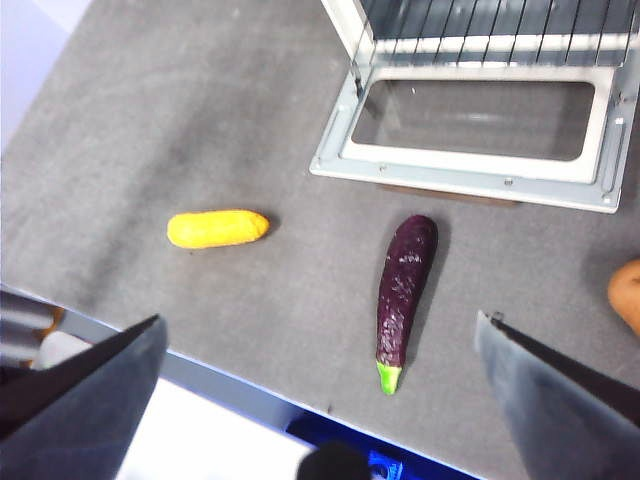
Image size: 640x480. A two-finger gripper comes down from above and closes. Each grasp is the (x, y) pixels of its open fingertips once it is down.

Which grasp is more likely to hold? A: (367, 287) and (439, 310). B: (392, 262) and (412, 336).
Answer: A

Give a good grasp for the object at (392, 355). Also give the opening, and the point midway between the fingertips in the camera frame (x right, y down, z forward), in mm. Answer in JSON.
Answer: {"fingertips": [[372, 296], [432, 308]], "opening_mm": 60, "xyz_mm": [71, 62, 436]}

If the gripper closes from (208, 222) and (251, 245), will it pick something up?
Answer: No

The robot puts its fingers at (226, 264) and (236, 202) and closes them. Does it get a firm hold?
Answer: Yes

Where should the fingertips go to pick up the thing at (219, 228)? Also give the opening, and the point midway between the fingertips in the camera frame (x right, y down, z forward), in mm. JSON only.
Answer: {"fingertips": [[214, 261], [231, 207]], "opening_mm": 70, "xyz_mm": [-127, -6, 547]}

